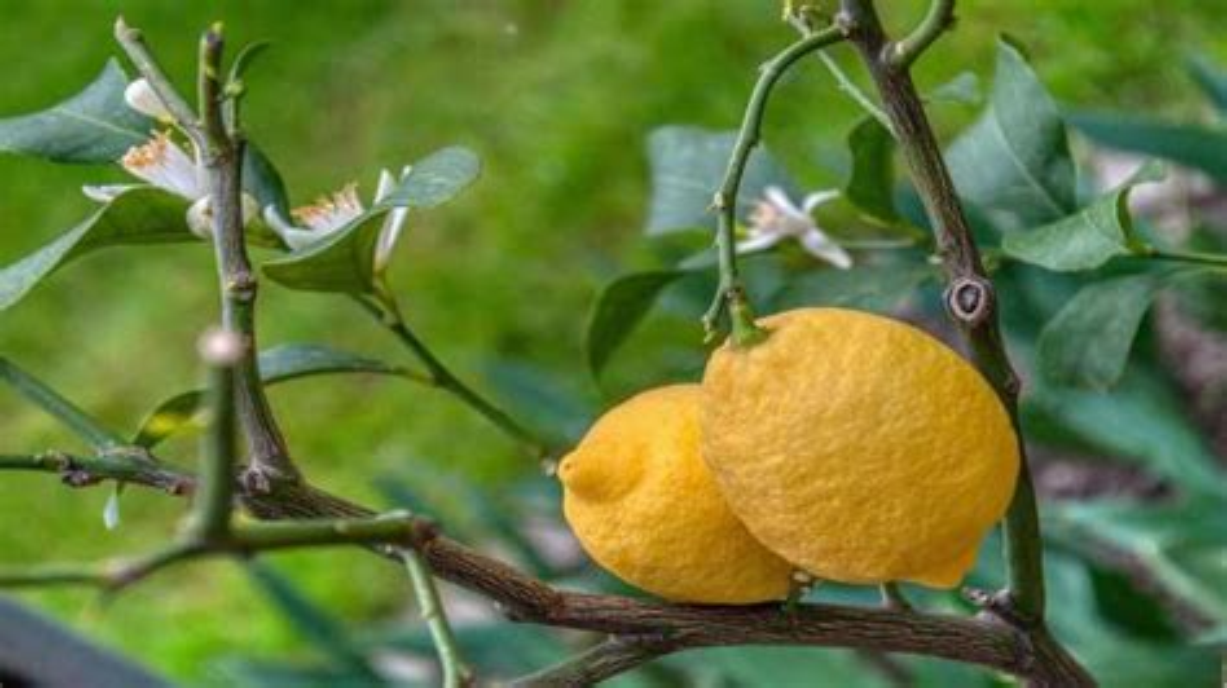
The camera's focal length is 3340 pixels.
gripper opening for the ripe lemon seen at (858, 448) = 66 mm
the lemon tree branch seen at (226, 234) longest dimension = 116 mm
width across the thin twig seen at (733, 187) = 5 mm
